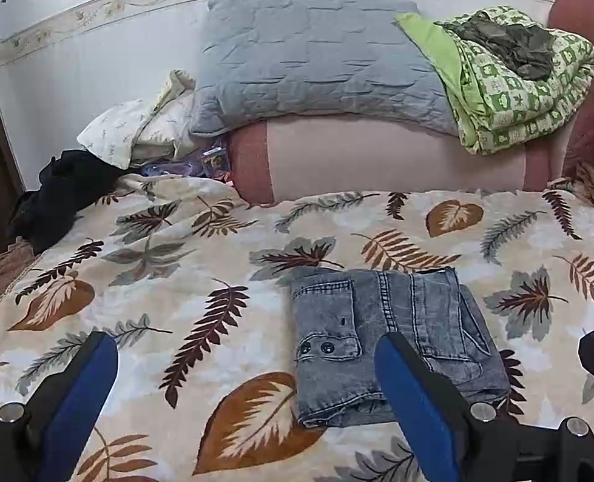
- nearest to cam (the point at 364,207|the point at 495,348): the point at 495,348
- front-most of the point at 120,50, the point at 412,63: the point at 412,63
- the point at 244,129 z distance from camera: 82.4 centimeters
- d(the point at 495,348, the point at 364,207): 43.9 centimeters
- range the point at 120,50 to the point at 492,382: 121.4 centimeters
